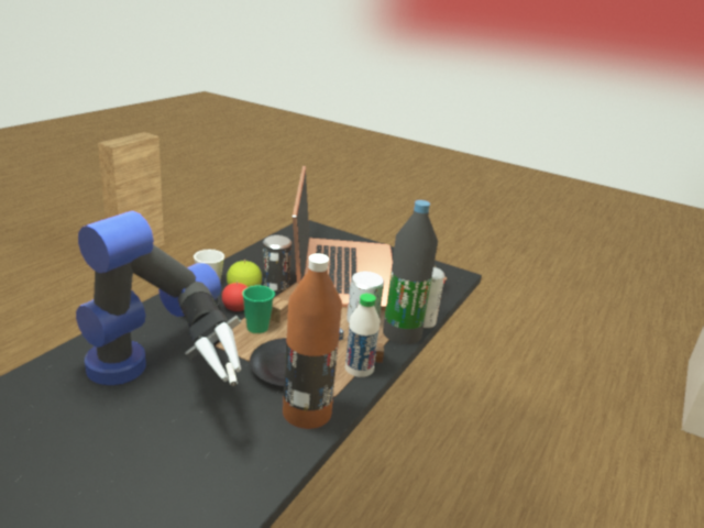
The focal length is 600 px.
Now find how far the spot at (x=52, y=453) is from the spot at (x=431, y=417). Measure in metres. Answer: Approx. 1.65 m
Report the depth value at the spot at (x=333, y=526). Measure in metres. Answer: Approx. 1.88 m
Roughly how much farther back than the bottle at (x=362, y=338) is the spot at (x=582, y=488) in metres? Answer: Approx. 0.96 m
Is the spot at (x=52, y=453) nearer to the camera than the can at (x=276, y=262), or the other way round? Answer: The spot at (x=52, y=453)
What is the distance between the can at (x=276, y=262) and the bottle at (x=362, y=338), measured point to point in metres? Answer: Approx. 0.36 m
How much larger is the depth of the spot at (x=571, y=447) than that of the spot at (x=141, y=306) in metres? Answer: Approx. 1.19 m
